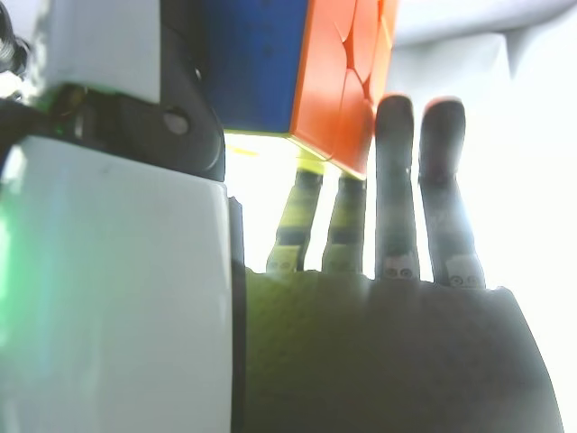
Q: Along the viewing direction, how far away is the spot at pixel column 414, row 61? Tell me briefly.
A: Measured from the camera, the spot at pixel column 414, row 61 is 309 mm away.
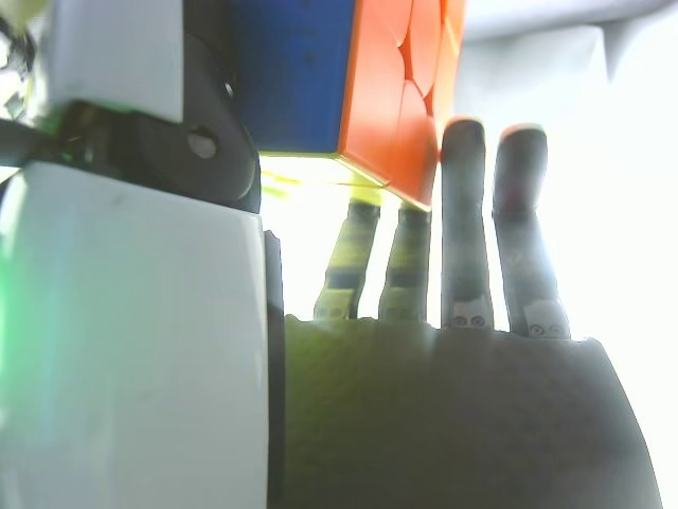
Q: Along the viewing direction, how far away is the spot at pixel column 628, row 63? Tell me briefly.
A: Measured from the camera, the spot at pixel column 628, row 63 is 261 mm away.
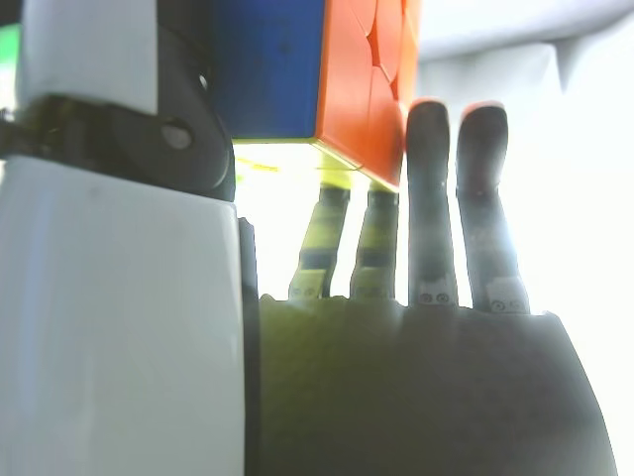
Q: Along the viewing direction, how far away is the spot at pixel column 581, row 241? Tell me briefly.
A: Measured from the camera, the spot at pixel column 581, row 241 is 279 mm away.
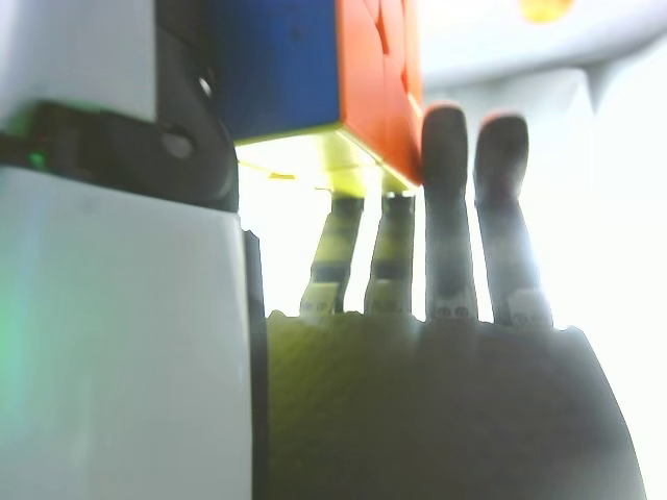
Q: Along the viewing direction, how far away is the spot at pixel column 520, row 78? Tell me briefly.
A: Measured from the camera, the spot at pixel column 520, row 78 is 312 mm away.
